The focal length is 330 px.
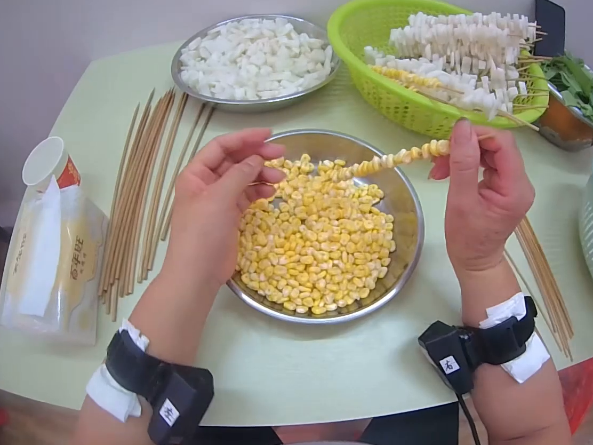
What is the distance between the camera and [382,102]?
14.75 inches

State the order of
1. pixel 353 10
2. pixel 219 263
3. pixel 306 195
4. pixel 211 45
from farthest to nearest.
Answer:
pixel 211 45, pixel 353 10, pixel 306 195, pixel 219 263

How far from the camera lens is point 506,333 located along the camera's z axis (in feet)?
0.715

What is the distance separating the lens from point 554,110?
39.1cm

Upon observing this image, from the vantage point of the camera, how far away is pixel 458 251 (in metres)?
0.226

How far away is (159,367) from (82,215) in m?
0.175

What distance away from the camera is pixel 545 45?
16.05 inches

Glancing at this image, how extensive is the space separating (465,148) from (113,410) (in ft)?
1.002

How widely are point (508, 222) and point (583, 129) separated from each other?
0.421 m

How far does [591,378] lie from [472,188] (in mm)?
1249

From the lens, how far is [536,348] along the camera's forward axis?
207 millimetres

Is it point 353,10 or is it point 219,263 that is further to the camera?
point 353,10

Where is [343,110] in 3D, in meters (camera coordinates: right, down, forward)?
(0.060, -0.155, 0.430)

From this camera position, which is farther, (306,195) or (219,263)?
(306,195)

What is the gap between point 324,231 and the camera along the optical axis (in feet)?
1.071

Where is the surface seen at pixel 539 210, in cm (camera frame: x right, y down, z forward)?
(34.8, -2.5, 38.1)

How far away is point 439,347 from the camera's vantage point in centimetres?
24.2

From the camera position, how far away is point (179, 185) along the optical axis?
0.796ft

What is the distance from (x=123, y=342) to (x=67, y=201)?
0.151 m

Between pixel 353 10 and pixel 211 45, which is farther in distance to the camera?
pixel 211 45

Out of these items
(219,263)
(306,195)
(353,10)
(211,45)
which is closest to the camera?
(219,263)

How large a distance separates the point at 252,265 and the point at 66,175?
0.857 feet

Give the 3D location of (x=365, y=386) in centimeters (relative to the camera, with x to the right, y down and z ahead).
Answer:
(6.0, 15.0, 26.8)
